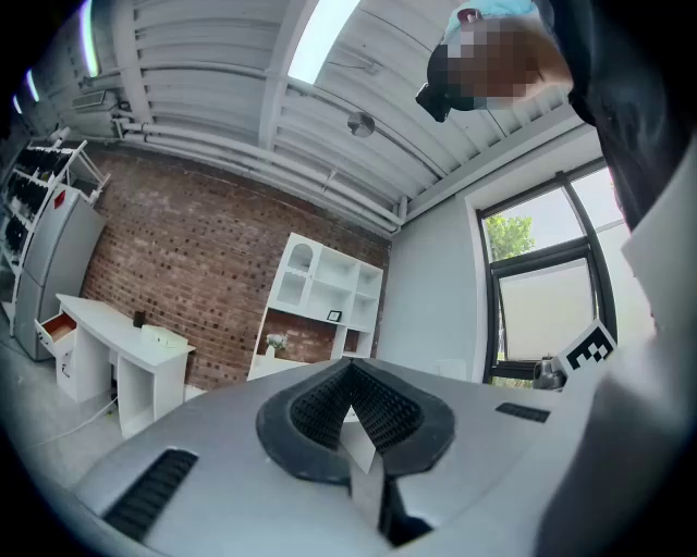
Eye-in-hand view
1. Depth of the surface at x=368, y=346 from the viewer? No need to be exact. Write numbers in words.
One hundred forty-eight centimetres
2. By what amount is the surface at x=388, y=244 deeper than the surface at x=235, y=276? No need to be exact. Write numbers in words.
Ninety-eight centimetres
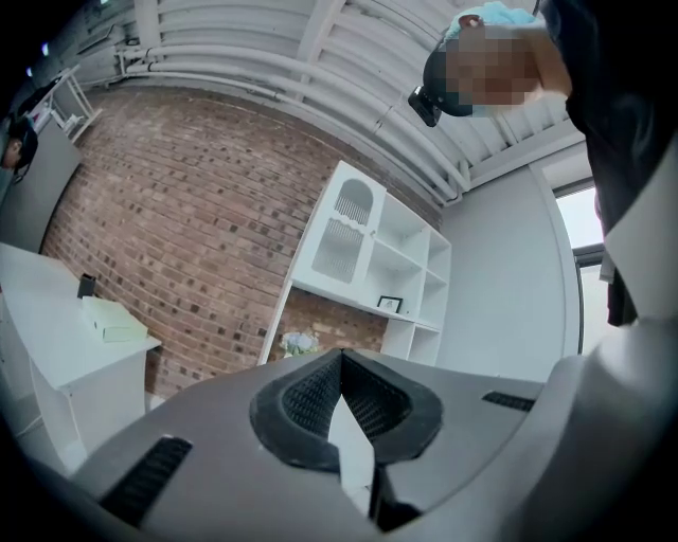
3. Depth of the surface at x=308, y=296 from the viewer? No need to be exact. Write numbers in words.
Eighty-eight centimetres
